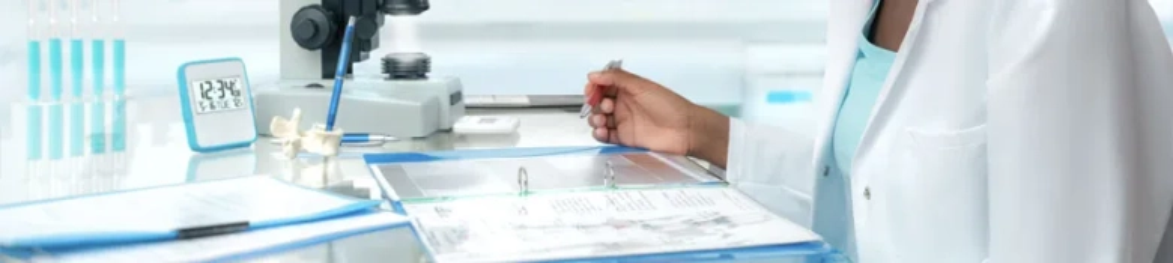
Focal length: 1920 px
Depth estimate for the microscope base at column 367, row 105, please. Measure in meters.
1.83

